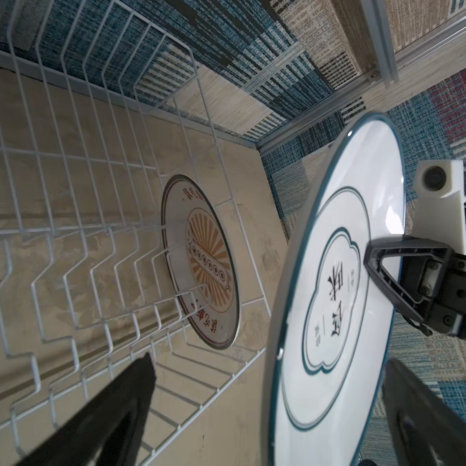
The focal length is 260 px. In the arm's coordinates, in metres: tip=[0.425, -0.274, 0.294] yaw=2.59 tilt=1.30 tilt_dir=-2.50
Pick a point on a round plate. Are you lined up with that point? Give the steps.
Round plate: at (200, 263)
Where the gripper would land, going straight down: (265, 376)
Error right in the picture: about 0.103 m (as if seen from straight overhead; perspective puts the point's pixel left of the landing spot)
Error up in the picture: about 0.153 m
Picture right, in the arm's axes = (cos(yaw), sin(yaw)) = (cos(2.59), sin(2.59)) = (-0.852, 0.524)
Picture up, in the arm's axes = (-sin(yaw), cos(yaw)) = (-0.524, -0.852)
Move = error right * picture right + error up * picture up = 0.103 * (-0.852, 0.524) + 0.153 * (-0.524, -0.852) = (-0.168, -0.076) m
New position = tip + move = (0.425, -0.274) + (-0.168, -0.076) = (0.257, -0.350) m
Length of the move = sqrt((-0.168)^2 + (-0.076)^2) = 0.184 m
Lined up (within 0.02 m)? 0.184 >= 0.02, so no
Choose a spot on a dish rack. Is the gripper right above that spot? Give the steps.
Dish rack: at (91, 245)
Where the gripper would land, going straight down: (265, 376)
Error right in the picture: about 0.003 m
Error up in the picture: about 0.161 m
Picture right, in the arm's axes = (cos(yaw), sin(yaw)) = (cos(2.59), sin(2.59)) = (-0.852, 0.524)
Picture up, in the arm's axes = (-sin(yaw), cos(yaw)) = (-0.524, -0.852)
Move = error right * picture right + error up * picture up = 0.003 * (-0.852, 0.524) + 0.161 * (-0.524, -0.852) = (-0.087, -0.136) m
New position = tip + move = (0.425, -0.274) + (-0.087, -0.136) = (0.338, -0.410) m
Length of the move = sqrt((-0.087)^2 + (-0.136)^2) = 0.161 m
Lined up (within 0.02 m)? 0.161 >= 0.02, so no
